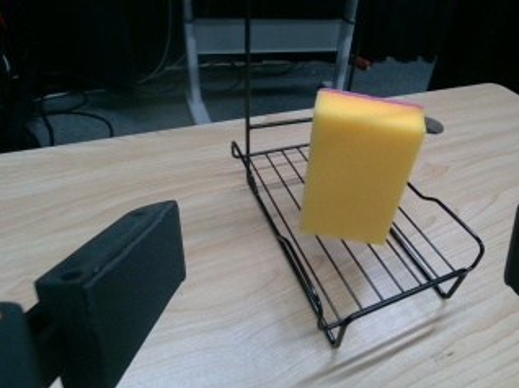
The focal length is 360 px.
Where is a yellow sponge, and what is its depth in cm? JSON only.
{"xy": [369, 129], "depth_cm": 21.5}
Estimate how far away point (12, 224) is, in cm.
29.6
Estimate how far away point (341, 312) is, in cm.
27.6
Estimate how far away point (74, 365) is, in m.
0.06
